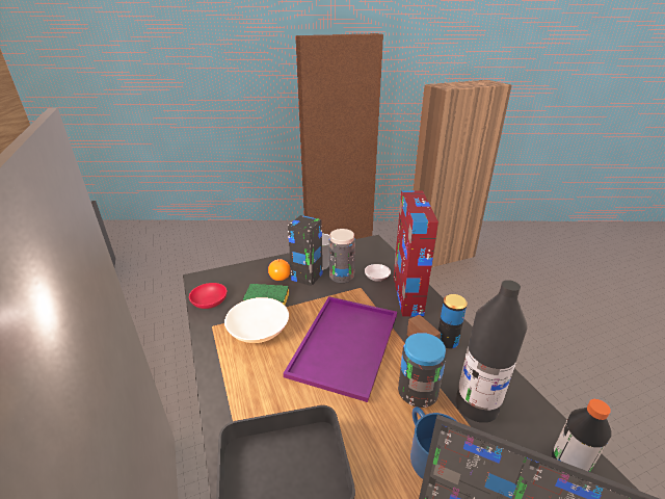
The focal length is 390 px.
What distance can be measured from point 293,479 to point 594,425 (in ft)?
1.69

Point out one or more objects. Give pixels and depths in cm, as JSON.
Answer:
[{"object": "bowl", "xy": [377, 272], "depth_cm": 124.2}, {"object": "bottle", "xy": [584, 436], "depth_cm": 65.1}]

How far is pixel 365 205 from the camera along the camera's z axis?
8.694 feet

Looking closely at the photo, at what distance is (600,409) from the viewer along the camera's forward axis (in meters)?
0.64

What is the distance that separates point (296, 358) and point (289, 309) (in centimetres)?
19.1

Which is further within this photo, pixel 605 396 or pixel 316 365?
pixel 605 396

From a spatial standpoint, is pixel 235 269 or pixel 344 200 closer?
pixel 235 269

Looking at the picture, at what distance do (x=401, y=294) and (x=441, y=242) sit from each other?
5.203 ft

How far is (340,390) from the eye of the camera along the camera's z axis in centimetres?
84.9

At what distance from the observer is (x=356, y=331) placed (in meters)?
1.02

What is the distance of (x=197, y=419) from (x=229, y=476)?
3.603ft

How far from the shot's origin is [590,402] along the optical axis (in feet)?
2.14

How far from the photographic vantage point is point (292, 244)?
1.14 metres

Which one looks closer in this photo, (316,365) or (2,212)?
(2,212)

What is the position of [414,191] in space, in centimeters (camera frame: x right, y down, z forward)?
(22.1, -15.6, 107.1)

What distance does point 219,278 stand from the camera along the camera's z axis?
48.42 inches

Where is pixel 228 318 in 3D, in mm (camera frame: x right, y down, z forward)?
(-267, 177, 1009)

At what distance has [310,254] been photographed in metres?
1.13
